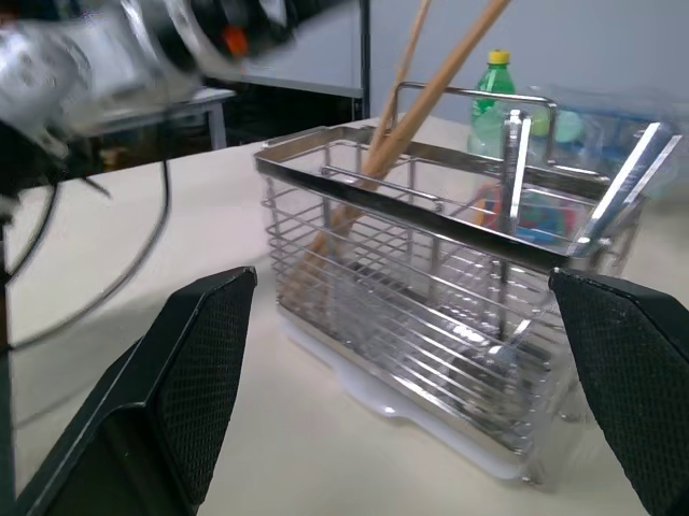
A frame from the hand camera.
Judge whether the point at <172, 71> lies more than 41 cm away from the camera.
No
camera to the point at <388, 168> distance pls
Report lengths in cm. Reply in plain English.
The point at <388, 168> appears at a camera distance of 27.3 cm.
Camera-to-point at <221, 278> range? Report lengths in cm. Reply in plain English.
The point at <221, 278> sits 8.4 cm from the camera.
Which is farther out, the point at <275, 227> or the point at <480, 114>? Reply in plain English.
Measured from the camera, the farther of the point at <275, 227> and the point at <480, 114> is the point at <480, 114>.
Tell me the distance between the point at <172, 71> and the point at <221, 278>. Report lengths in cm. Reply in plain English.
In the real scene, the point at <172, 71> and the point at <221, 278> are separated by 22.2 cm, point to point.
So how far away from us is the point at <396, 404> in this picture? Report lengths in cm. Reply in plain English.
In camera coordinates, the point at <396, 404> has a depth of 26.3 cm.
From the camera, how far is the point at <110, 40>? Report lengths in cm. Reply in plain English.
The point at <110, 40> is at a depth of 24.0 cm.
